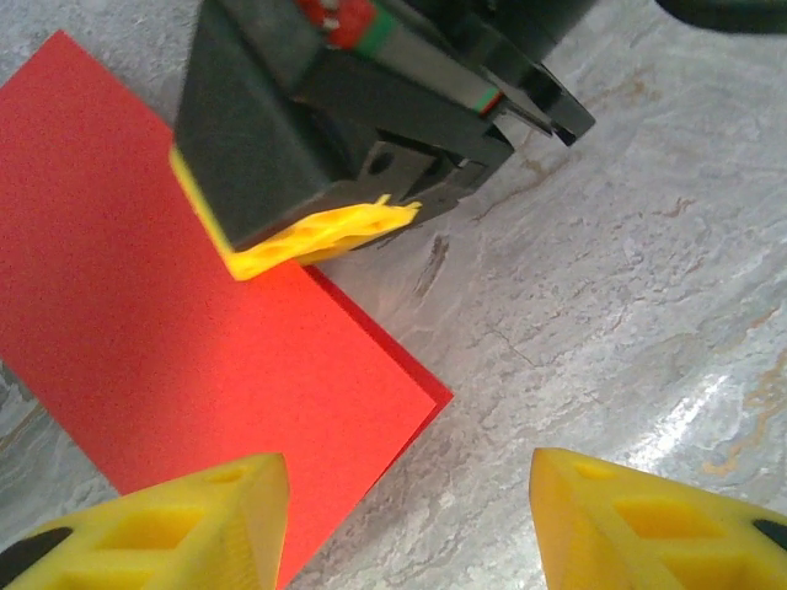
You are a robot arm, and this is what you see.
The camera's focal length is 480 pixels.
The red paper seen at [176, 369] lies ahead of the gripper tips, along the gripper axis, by 2.1 in.
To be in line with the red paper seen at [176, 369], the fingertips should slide 2.8 in left.
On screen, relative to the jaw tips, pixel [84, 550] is lower.
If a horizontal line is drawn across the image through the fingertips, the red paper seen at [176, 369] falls above it.
